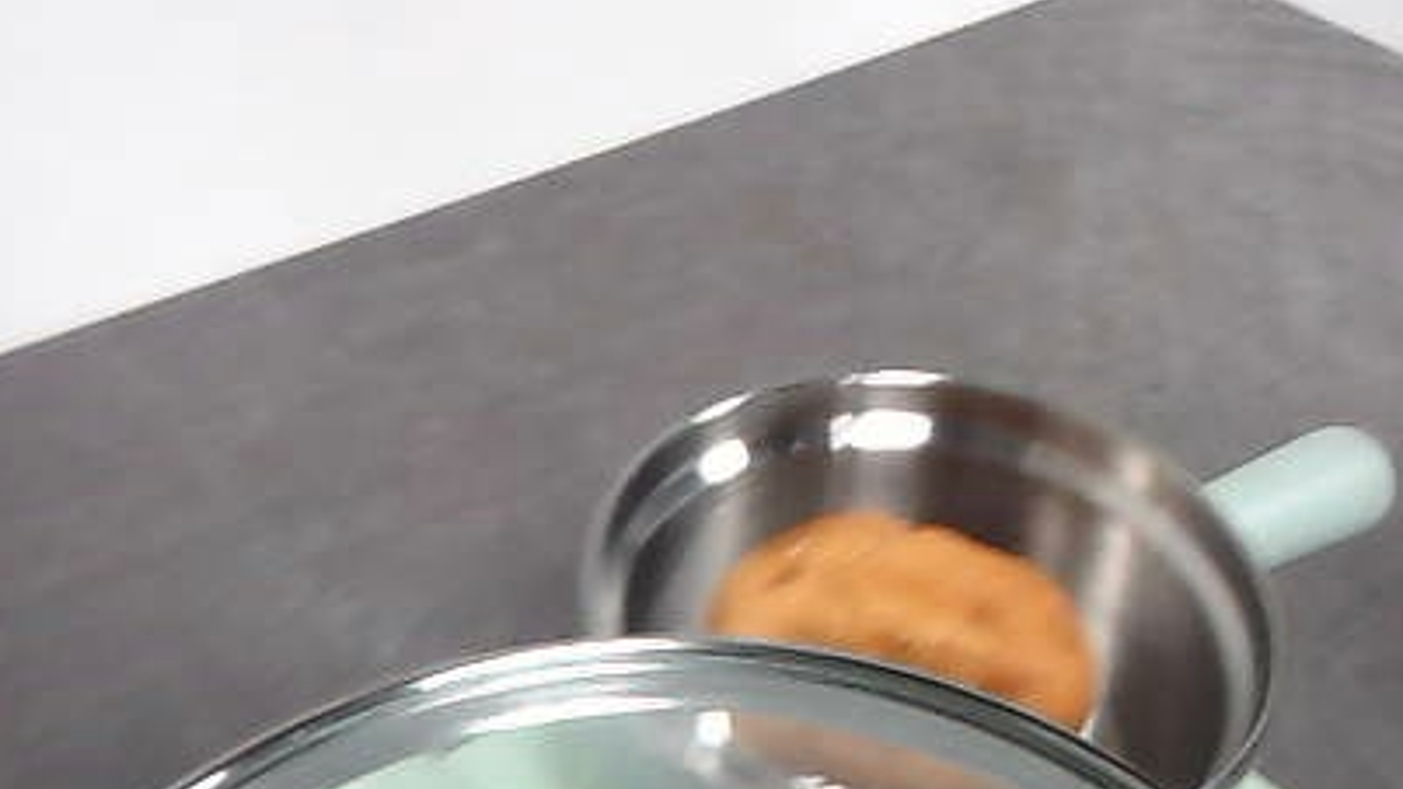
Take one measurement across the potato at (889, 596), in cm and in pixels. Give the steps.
Physical size ≈ 8.6 cm
Edge pixels: (744, 557), (1098, 652)
Size in pixels = sqrt((1098 - 744)^2 + (652 - 557)^2) = 367 px
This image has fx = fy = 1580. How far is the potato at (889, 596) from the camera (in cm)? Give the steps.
Distance from the camera = focal length * physical size / size in pixels = 1580 * 8.6 / 367 = 37.0 cm
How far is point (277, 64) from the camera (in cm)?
64.4
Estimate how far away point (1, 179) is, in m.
0.599
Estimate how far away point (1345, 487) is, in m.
0.435
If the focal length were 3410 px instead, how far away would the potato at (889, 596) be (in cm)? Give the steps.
Distance from the camera = focal length * physical size / size in pixels = 3410 * 8.6 / 367 = 79.9 cm
